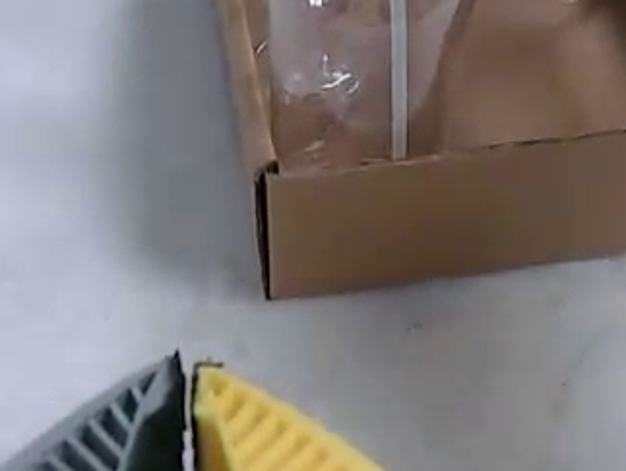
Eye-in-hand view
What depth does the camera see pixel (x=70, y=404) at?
20.0 centimetres

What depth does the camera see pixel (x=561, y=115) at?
25.6 centimetres

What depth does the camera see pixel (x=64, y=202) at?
23.5 centimetres

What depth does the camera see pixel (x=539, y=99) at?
25.9 centimetres

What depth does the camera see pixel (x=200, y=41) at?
27.4 centimetres

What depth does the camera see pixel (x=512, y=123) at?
25.3 centimetres

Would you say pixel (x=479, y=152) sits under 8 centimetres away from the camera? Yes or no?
no

